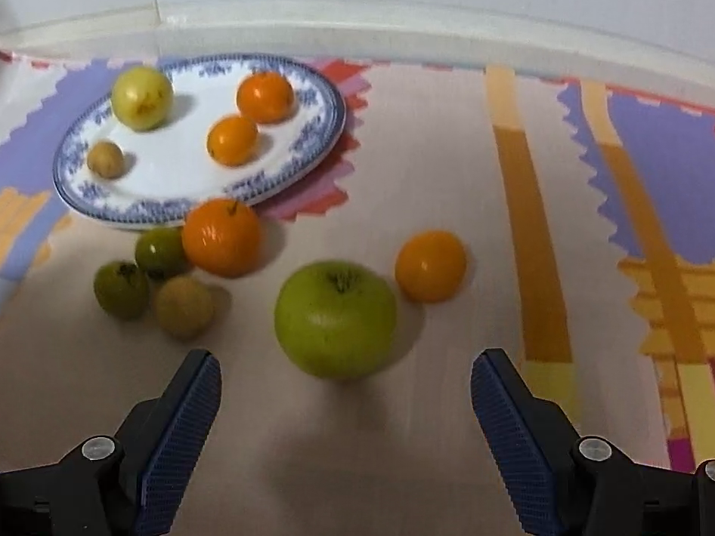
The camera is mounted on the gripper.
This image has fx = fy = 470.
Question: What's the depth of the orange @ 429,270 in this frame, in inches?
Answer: 8.2 inches

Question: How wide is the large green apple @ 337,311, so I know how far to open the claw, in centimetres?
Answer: 4.7 centimetres

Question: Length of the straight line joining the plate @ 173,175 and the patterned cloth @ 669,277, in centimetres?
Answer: 31.8 centimetres

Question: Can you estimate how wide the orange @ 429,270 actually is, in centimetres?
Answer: 3.3 centimetres

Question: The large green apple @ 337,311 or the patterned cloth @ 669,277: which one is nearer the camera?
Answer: the large green apple

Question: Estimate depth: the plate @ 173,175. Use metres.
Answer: 0.290 metres

